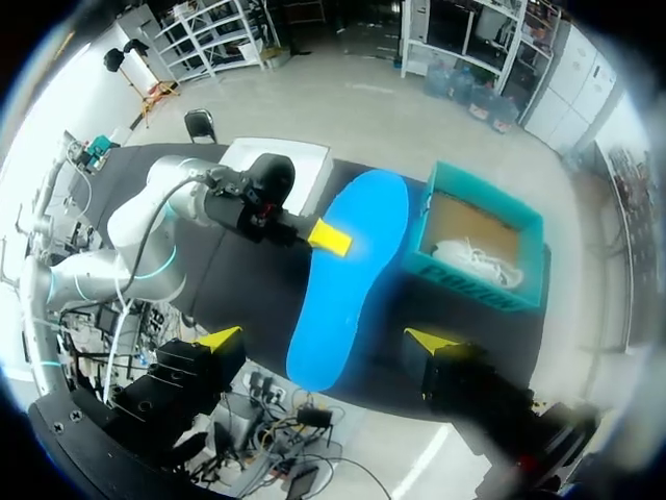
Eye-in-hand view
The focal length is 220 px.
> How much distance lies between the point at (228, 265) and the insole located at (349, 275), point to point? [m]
0.555 metres
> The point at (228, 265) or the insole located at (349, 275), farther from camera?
the point at (228, 265)
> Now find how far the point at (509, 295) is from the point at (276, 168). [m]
0.556 metres
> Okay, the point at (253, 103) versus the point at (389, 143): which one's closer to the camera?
the point at (389, 143)
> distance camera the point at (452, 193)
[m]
0.594 metres
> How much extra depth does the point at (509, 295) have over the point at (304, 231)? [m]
0.170 metres
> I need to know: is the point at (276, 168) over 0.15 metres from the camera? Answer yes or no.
yes
